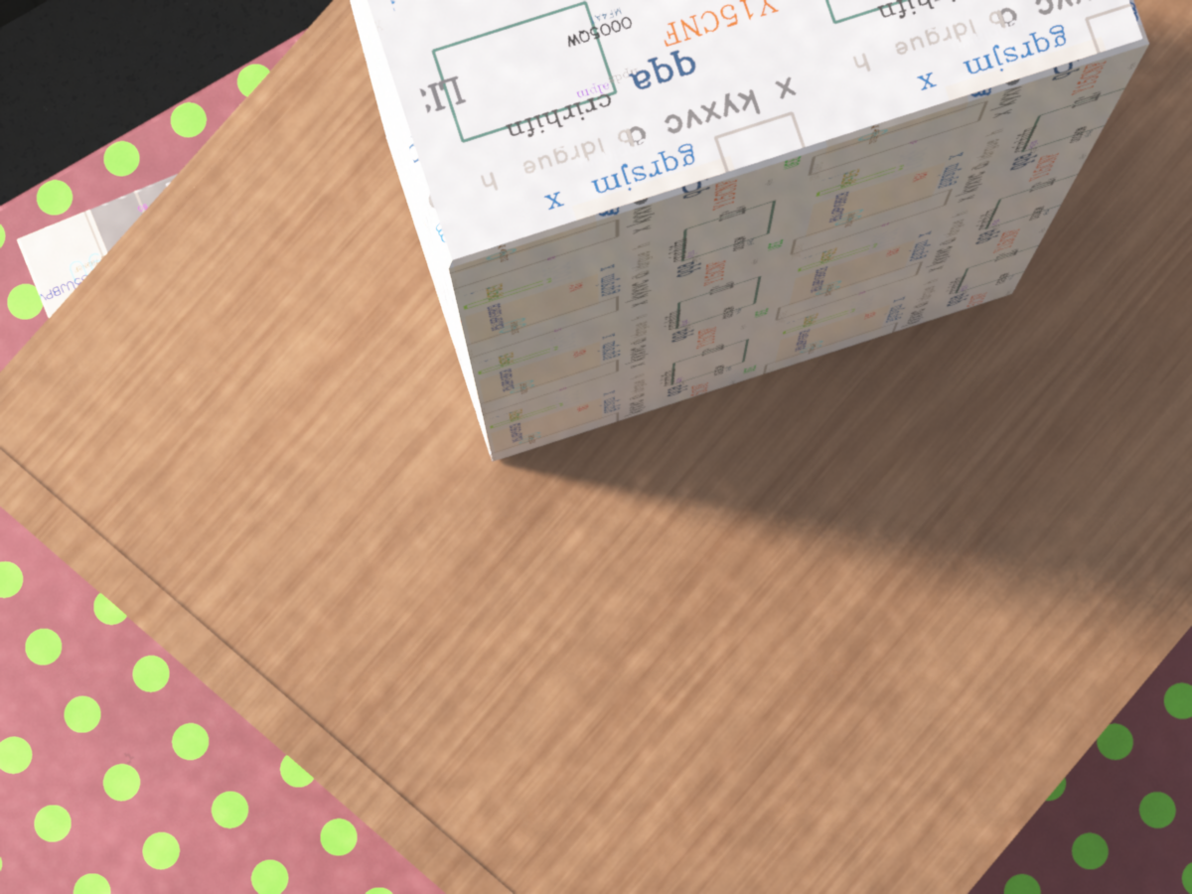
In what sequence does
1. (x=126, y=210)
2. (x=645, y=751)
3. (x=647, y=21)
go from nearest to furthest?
(x=647, y=21) < (x=645, y=751) < (x=126, y=210)

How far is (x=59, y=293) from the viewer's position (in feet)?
3.79

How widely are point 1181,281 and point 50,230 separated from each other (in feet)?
1.91

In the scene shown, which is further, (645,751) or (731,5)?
(645,751)

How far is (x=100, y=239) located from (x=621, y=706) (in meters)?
0.55

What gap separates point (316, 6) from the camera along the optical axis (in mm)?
2019

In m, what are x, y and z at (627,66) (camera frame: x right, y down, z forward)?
(0.004, -0.051, 0.483)

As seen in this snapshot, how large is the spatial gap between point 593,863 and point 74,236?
56.6cm

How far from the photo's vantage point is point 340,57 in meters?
0.66

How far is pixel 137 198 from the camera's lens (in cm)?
116.1

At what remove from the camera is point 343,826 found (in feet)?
3.79

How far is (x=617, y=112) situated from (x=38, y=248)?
2.301ft

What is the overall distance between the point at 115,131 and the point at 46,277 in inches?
34.07

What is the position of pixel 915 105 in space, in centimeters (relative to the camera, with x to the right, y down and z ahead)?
(4.3, -4.6, 48.2)

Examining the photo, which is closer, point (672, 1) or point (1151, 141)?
point (672, 1)

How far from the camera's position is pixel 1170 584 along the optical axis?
25.39 inches

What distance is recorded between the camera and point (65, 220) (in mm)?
1161

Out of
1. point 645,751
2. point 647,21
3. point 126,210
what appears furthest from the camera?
point 126,210

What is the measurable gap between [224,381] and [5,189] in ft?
4.54

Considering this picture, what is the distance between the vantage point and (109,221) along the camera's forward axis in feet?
3.81

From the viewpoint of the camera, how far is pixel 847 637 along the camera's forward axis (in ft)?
2.11

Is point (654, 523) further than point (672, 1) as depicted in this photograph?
Yes

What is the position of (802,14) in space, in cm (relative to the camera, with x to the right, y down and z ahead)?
(2.8, -5.8, 48.4)
